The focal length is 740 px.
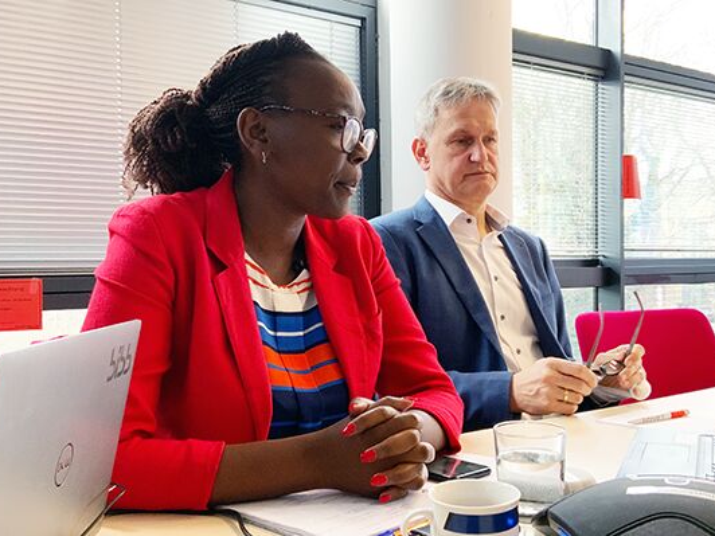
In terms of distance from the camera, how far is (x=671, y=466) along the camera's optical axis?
45.3 inches

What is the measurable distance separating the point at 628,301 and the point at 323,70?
3044 millimetres

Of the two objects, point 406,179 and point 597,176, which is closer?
point 406,179

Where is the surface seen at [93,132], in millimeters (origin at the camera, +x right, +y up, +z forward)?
(-894, 460, 2546)

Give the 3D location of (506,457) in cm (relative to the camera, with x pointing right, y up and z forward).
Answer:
(22, -28, 107)

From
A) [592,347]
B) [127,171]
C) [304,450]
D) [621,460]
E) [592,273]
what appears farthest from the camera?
[592,273]

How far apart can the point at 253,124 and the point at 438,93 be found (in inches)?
36.7

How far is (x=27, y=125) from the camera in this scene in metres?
2.42

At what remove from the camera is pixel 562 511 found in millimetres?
845

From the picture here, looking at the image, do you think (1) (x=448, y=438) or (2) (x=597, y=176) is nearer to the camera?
(1) (x=448, y=438)

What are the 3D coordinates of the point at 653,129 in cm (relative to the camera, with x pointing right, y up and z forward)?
(168, 79, 414)

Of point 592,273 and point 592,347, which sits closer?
point 592,347

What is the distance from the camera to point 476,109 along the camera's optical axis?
217cm

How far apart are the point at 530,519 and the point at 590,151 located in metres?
3.25

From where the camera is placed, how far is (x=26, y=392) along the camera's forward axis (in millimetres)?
601

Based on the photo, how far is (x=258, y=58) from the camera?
1.46m

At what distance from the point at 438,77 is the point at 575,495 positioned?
213 cm

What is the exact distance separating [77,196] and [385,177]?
1.20 metres

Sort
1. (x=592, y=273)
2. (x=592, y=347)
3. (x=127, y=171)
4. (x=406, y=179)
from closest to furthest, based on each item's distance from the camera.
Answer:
1. (x=127, y=171)
2. (x=592, y=347)
3. (x=406, y=179)
4. (x=592, y=273)

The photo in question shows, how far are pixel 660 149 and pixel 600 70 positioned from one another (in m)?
0.68

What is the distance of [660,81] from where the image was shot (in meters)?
4.08

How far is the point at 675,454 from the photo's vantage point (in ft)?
4.02

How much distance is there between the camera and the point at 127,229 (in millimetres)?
1223
